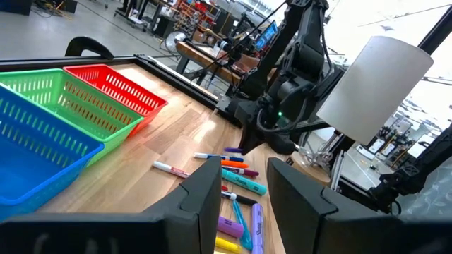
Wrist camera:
- Work out where to send the fingers, relative to themselves, to reach the teal marker seen at (x=229, y=176).
- 0.7 centimeters left / 18.4 centimeters down / 29.1 centimeters forward
- Need the vertical delta between the gripper's pointing axis and the blue marker seen at (x=245, y=239) in gripper coordinates.
- 20.6 centimeters down
- How much does the wrist need to advance for the fingertips to be even with the blue basket seen at (x=47, y=150)?
- 14.6 centimeters
- What tool-frame translation puts the tip on the red basket seen at (x=96, y=74)?
- 26.8 centimeters left / 0.4 centimeters up / 35.6 centimeters forward
- Along the line the hand is pointing, how far ahead of the fingertips does the blue marker seen at (x=245, y=239) lie?
- 15.7 centimeters
- How far is it from the fingertips to the green basket seen at (x=79, y=104)?
- 36.1 centimeters
- In which lateral direction, left or right, does the blue basket seen at (x=47, y=150) sit relative to the gripper?
- left
